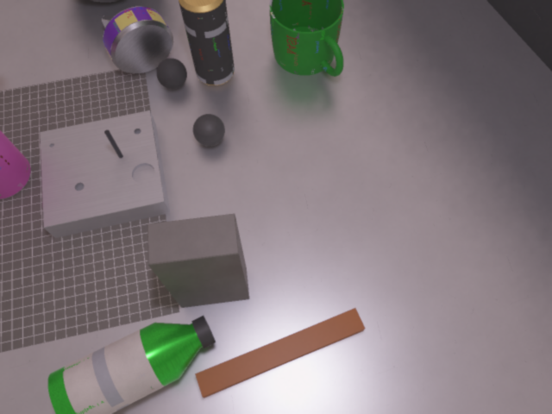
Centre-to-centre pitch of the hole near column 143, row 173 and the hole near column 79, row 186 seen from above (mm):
74 millimeters
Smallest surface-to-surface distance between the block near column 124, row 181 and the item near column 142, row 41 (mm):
77 millimeters
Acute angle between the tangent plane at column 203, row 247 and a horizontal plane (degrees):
0°
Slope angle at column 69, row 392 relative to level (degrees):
3°
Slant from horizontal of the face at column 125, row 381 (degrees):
31°
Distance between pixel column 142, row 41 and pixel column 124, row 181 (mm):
189 millimeters
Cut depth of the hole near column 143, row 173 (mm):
5 millimeters
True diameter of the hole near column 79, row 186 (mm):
11 millimeters
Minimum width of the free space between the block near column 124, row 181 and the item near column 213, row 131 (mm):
46 millimeters
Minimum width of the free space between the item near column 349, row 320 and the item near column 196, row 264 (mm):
54 millimeters
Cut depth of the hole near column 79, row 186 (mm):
9 millimeters
